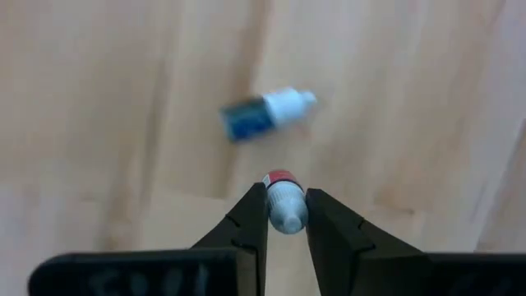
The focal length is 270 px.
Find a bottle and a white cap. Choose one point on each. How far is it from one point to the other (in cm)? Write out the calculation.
Bottle: at (258, 115), depth: about 12.7 cm
White cap: at (289, 102), depth: about 13.0 cm
Difference in the image plane: about 1.7 cm
Depth difference = 13.0 - 12.7 = 0.3 cm
Distance = sqrt(difference in the image plane^2 + depth difference^2) = sqrt(1.7^2 + 0.3^2) = 1.7 cm
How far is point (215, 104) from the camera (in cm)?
14.0
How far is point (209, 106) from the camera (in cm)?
14.0
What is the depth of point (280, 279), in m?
0.166
